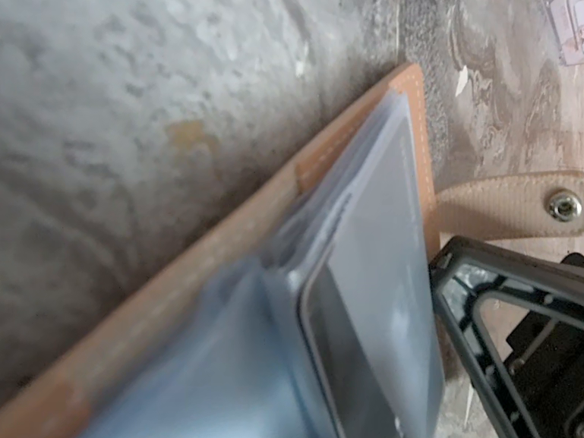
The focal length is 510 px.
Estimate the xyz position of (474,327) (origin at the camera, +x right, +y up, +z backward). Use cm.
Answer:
(5.1, -2.8, -13.5)

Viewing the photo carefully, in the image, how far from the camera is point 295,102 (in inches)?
3.76

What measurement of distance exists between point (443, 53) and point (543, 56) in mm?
154

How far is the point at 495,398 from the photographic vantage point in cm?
13.9

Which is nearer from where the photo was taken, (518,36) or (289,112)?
(289,112)

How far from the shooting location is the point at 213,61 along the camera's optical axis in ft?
0.26

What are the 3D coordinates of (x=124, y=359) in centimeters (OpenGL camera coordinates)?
(-1.9, -1.5, -6.8)

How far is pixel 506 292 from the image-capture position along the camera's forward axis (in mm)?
132

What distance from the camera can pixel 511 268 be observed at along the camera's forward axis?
0.429 ft

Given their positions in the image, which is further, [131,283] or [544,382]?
[544,382]

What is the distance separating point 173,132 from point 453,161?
0.11 m

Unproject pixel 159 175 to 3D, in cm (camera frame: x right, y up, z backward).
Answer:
(-1.7, 0.6, -7.4)

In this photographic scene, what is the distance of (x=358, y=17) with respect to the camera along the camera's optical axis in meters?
0.11

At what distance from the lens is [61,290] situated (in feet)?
0.22

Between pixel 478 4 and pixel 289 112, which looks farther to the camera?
pixel 478 4

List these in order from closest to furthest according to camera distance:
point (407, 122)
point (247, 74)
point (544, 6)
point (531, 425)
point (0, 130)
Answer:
point (0, 130)
point (247, 74)
point (407, 122)
point (531, 425)
point (544, 6)

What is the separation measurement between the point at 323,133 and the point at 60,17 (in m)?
0.05

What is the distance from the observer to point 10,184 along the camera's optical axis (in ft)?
0.20

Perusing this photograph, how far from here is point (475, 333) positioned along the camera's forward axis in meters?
0.14

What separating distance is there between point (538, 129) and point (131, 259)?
10.44 inches

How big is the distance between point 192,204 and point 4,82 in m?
0.03

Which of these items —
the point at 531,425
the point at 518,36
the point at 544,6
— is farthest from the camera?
the point at 544,6

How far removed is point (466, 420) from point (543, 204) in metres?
0.11
